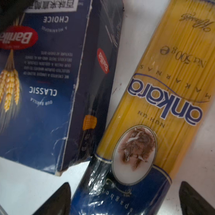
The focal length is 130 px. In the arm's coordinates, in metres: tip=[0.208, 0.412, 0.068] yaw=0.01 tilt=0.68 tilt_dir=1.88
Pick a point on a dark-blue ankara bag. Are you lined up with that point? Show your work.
Dark-blue ankara bag: at (176, 80)
Going straight down, the gripper lands at: (132, 178)
Offset right in the image: about 0.044 m
Offset up in the image: about 0.089 m
Image right, in the arm's axes = (cos(yaw), sin(yaw)) = (cos(0.01), sin(0.01)) = (1.000, 0.010)
Image up, in the arm's axes = (-sin(yaw), cos(yaw)) = (-0.010, 1.000)
Move = offset right * image right + offset up * image up = 0.044 * (1.000, 0.010) + 0.089 * (-0.010, 1.000) = (0.043, 0.089) m
Target = tip + move = (0.208, 0.412) + (0.043, 0.089) = (0.251, 0.501) m
Length of the move = sqrt(0.043^2 + 0.089^2) = 0.099 m
Lined up (within 0.02 m)? 0.099 >= 0.02, so no
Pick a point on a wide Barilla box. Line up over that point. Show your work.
Wide Barilla box: at (35, 90)
Going straight down, the gripper lands at: (132, 178)
Offset right in the image: about -0.074 m
Offset up in the image: about 0.071 m
Image right, in the arm's axes = (cos(yaw), sin(yaw)) = (cos(0.01), sin(0.01)) = (1.000, 0.010)
Image up, in the arm's axes = (-sin(yaw), cos(yaw)) = (-0.010, 1.000)
Move = offset right * image right + offset up * image up = -0.074 * (1.000, 0.010) + 0.071 * (-0.010, 1.000) = (-0.075, 0.070) m
Target = tip + move = (0.208, 0.412) + (-0.075, 0.070) = (0.133, 0.482) m
Length of the move = sqrt((-0.075)^2 + 0.070^2) = 0.103 m
Lined up before the move (within 0.02 m)? 0.103 >= 0.02, so no
